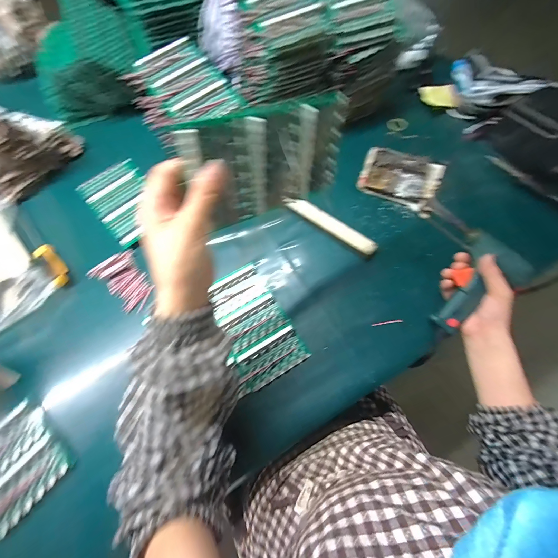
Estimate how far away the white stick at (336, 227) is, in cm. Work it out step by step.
Edges: (285, 198), (374, 253)
True span ≈ 19.5 cm
Span in pixels = √((374 - 285)² + (253 - 198)²) = 105 px
Focal length ≈ 260 px
Distance = focal length × true span / span in pixels = 260 × 19.5 / 105 = 48.3 cm
